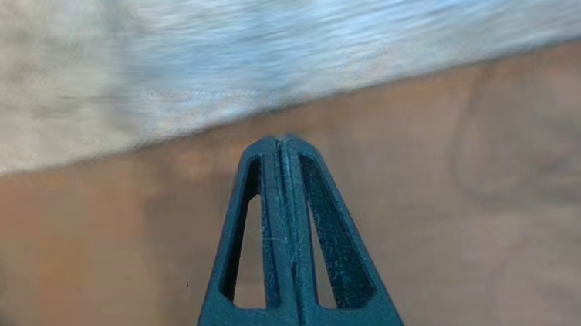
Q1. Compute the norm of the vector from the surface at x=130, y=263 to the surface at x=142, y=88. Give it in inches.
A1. 7.0

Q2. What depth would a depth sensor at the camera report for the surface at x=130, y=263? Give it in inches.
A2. 16.8

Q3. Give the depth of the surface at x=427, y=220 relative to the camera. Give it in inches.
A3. 12.8

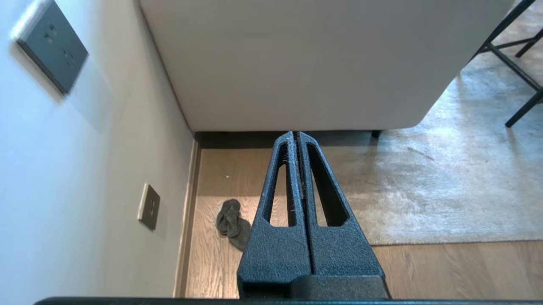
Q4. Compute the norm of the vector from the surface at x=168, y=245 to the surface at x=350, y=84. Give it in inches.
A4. 27.2

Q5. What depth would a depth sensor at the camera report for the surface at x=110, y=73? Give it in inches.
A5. 18.7

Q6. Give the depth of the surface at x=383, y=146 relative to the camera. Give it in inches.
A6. 45.3

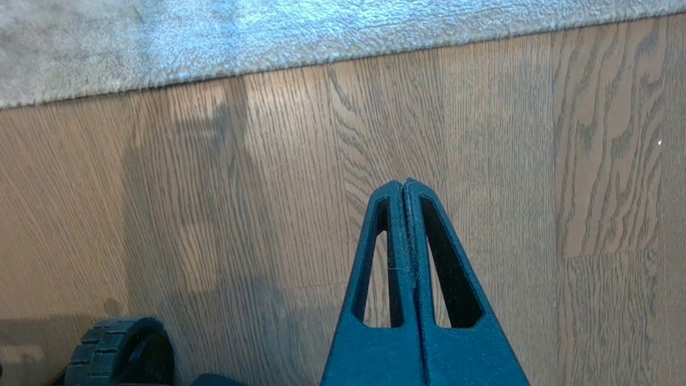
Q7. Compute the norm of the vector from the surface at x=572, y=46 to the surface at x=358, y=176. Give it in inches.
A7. 11.0

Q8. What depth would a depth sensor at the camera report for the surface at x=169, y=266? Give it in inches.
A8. 22.1

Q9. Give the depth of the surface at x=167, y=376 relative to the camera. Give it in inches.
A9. 22.0

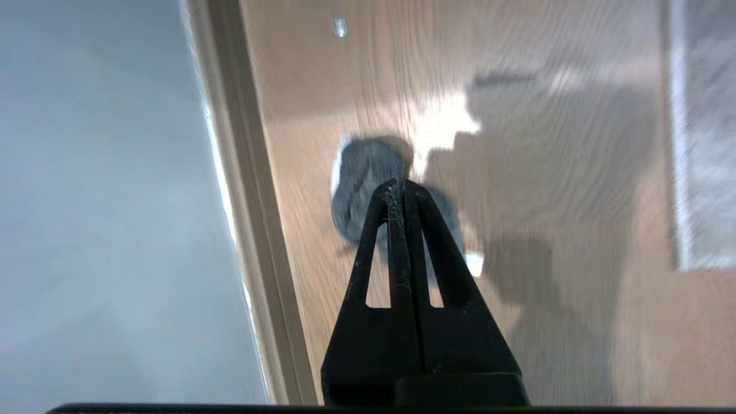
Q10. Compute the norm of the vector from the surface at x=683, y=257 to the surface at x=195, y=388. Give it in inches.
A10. 17.8

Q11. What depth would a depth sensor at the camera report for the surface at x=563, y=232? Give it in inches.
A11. 14.3

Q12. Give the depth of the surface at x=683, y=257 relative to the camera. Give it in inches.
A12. 13.3

